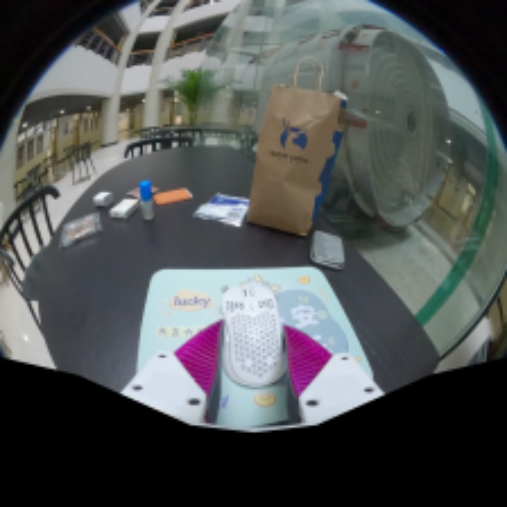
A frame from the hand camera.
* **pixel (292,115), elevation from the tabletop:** 22.9 centimetres
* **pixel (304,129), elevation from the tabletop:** 20.8 centimetres
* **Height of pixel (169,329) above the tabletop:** 0.0 centimetres
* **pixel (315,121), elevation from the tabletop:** 22.7 centimetres
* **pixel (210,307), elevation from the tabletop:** 0.0 centimetres
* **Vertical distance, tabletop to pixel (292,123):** 21.4 centimetres
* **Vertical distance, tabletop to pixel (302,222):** 3.3 centimetres
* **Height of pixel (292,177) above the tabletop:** 11.9 centimetres
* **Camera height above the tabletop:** 20.6 centimetres
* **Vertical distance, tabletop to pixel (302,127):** 21.1 centimetres
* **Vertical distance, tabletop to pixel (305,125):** 21.6 centimetres
